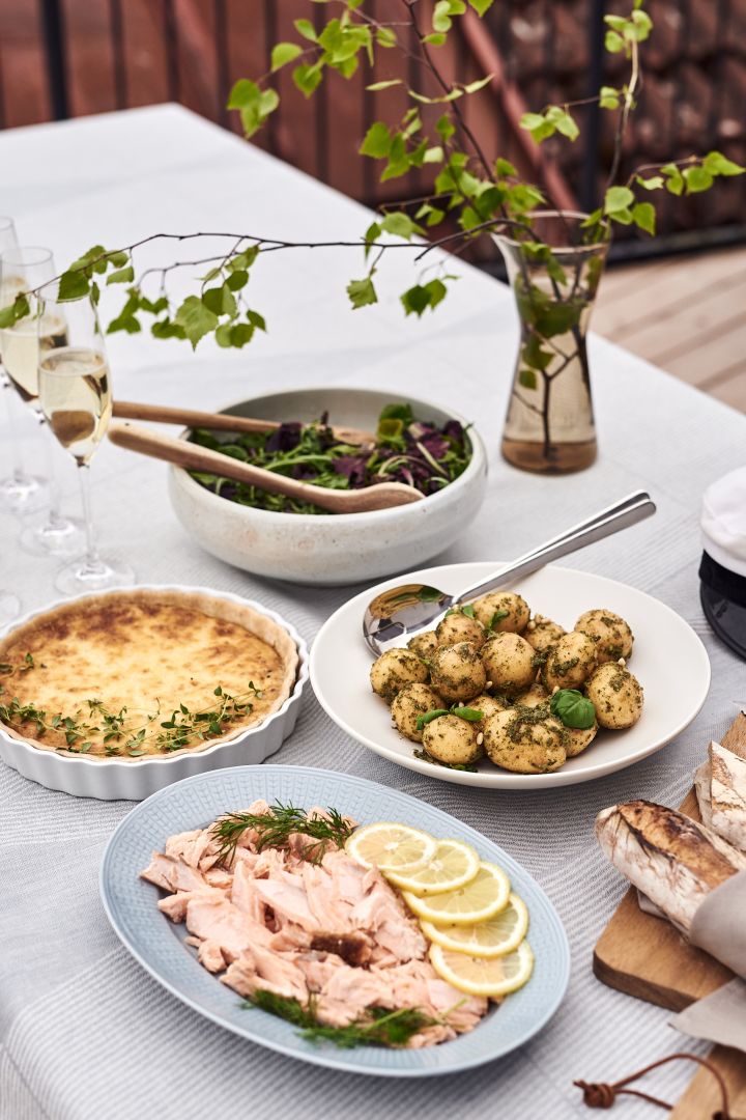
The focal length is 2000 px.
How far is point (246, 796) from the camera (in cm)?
138.0
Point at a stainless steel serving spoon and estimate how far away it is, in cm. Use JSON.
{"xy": [434, 603], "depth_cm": 157.9}
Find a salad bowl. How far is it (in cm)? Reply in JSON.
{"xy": [333, 531], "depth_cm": 161.0}
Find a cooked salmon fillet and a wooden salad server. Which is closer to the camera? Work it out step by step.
Cooked salmon fillet: pixel (306, 932), depth ≈ 125.8 cm
Wooden salad server: pixel (256, 473), depth ≈ 165.8 cm
Comparison: 125.8 < 165.8
Closer: cooked salmon fillet
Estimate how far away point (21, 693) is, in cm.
150.8
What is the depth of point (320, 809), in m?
1.372
